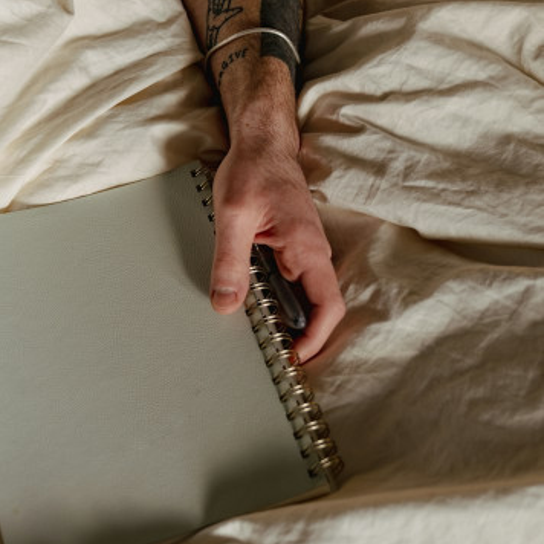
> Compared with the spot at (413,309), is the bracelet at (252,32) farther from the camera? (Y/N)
Y.
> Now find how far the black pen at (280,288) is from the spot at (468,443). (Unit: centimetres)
Somewhere around 16.1 centimetres.
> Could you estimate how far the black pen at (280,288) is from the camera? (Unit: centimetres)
It's roughly 97.4 centimetres from the lens.
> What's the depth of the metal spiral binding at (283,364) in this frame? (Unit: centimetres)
I'd say 93.7 centimetres.
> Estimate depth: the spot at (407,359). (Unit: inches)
36.2 inches from the camera.
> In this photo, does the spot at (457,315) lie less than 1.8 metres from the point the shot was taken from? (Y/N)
Y.
